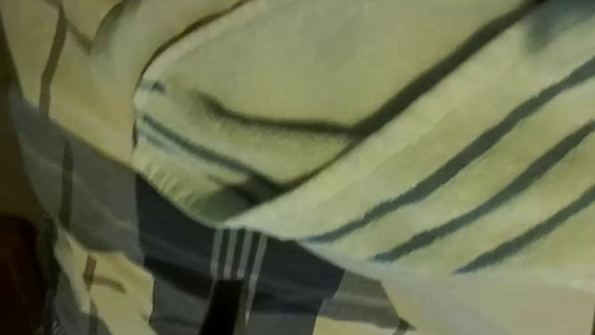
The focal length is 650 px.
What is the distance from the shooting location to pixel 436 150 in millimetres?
329

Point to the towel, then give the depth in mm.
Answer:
(582, 150), 309 mm

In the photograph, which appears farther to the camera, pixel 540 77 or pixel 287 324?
pixel 287 324

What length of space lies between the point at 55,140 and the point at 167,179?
13.1 centimetres

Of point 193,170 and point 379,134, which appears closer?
point 379,134

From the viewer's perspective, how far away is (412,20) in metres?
0.284

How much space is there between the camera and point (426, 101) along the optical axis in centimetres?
30.9

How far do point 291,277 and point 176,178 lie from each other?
0.485ft

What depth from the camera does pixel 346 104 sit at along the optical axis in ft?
1.056

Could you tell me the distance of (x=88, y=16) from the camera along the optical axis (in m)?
0.349

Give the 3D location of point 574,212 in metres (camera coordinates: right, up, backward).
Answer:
(0.145, -0.024, -0.340)

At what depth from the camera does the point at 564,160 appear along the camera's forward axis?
0.317 metres

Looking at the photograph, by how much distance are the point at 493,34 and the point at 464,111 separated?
0.139ft

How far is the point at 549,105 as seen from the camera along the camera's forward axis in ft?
0.974

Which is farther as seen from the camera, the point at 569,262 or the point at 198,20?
the point at 569,262

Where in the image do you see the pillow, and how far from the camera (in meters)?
[530, 310], 0.413 meters

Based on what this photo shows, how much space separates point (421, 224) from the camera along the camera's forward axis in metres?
0.369

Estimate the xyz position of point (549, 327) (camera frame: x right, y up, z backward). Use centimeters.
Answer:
(16.6, -10.6, -42.3)

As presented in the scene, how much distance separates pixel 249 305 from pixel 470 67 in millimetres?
308
